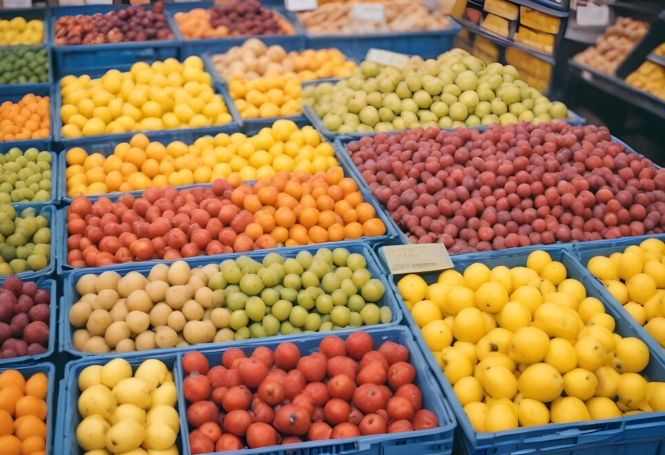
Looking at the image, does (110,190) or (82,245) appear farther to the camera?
(110,190)

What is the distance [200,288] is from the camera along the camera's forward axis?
7.08 feet

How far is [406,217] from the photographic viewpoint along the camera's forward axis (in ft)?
8.58

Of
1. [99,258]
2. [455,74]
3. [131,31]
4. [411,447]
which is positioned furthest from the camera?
[131,31]

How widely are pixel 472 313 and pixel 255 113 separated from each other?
218cm

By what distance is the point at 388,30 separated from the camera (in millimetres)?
4653

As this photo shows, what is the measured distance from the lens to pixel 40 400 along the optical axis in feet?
5.78

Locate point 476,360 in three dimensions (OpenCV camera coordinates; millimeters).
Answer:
(478, 442, 1976)

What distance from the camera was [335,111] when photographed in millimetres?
3592

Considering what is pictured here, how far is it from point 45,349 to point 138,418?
18.6 inches

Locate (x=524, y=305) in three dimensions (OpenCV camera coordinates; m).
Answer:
(0.65, 0.26, 2.02)

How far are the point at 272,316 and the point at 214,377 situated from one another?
341 mm

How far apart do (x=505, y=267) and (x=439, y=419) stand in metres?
0.77

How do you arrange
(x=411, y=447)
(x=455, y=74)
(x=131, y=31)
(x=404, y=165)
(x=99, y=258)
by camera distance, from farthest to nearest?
1. (x=131, y=31)
2. (x=455, y=74)
3. (x=404, y=165)
4. (x=99, y=258)
5. (x=411, y=447)

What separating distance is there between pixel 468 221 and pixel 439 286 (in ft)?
1.44

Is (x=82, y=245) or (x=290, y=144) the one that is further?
(x=290, y=144)

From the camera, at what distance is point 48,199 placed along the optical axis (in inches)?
111

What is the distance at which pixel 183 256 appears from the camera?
2.38m

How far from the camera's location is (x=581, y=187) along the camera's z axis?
2.65m

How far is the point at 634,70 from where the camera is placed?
455 centimetres

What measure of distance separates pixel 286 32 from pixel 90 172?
2.31 meters

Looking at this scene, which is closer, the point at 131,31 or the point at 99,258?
the point at 99,258

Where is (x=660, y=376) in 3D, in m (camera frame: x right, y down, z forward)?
(1.05, 0.48, 1.87)
